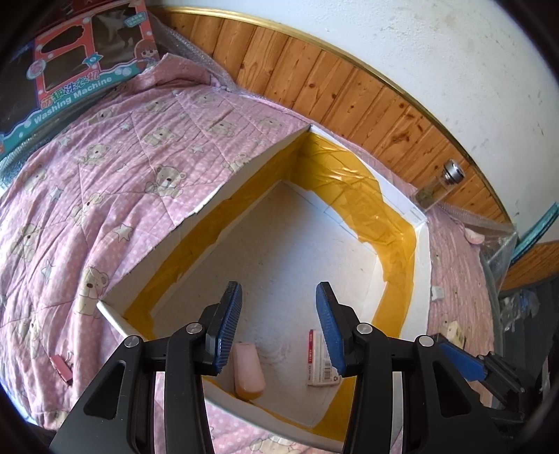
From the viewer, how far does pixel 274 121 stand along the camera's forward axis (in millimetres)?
476

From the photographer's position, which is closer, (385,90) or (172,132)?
(172,132)

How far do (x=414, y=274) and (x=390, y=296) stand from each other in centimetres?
4.7

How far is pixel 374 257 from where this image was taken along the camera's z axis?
34.6 centimetres

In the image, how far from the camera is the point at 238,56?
433 mm

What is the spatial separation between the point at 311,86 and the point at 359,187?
0.374 m

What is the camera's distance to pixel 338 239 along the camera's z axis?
337 mm

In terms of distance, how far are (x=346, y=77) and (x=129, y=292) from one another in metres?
0.607

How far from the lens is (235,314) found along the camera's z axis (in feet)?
0.323

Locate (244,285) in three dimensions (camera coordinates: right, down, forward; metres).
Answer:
(-0.038, 0.063, 0.246)

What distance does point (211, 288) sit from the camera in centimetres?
22.9

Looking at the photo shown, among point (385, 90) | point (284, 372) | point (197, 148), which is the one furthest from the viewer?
point (385, 90)

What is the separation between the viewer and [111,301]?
0.098 m

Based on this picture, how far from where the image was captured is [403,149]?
543mm

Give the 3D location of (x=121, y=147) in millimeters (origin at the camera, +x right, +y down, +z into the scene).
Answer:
(-266, -144, 277)

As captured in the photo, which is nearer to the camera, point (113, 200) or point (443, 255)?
point (113, 200)

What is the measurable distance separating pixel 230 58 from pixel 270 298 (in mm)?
597

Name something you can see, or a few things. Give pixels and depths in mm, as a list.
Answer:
- pink stapler (249,375): 164 mm
- staple box (322,363): 210 mm
